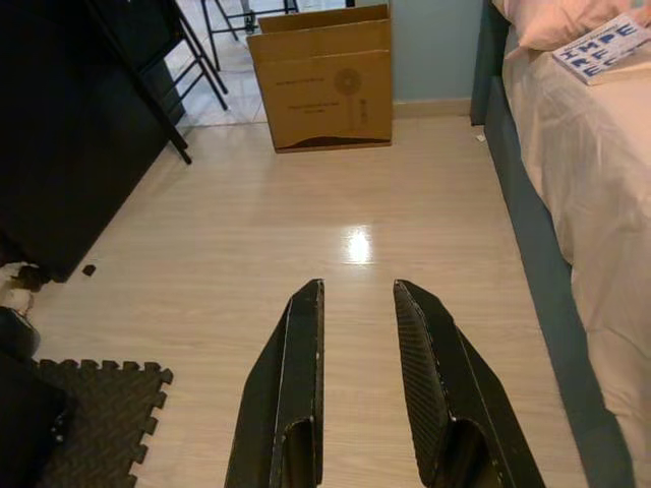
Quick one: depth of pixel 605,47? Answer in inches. About 31.0 in
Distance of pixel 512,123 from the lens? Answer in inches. About 42.5 in
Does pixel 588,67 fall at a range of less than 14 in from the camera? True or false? False
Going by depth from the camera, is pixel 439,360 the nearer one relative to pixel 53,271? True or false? True
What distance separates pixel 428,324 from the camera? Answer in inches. About 3.4 in
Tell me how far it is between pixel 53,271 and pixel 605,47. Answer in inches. About 56.7 in
